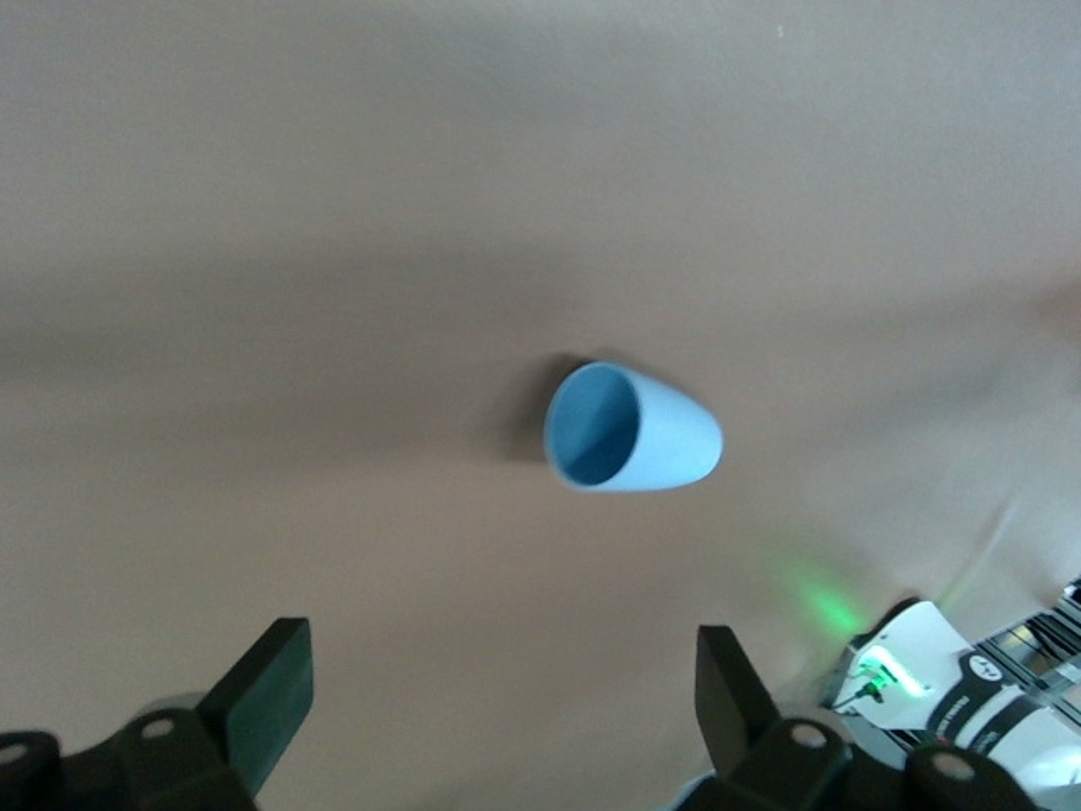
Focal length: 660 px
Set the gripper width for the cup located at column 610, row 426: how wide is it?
Roughly 7.4 centimeters.
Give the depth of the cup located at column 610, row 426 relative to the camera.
Roughly 43.2 centimeters.
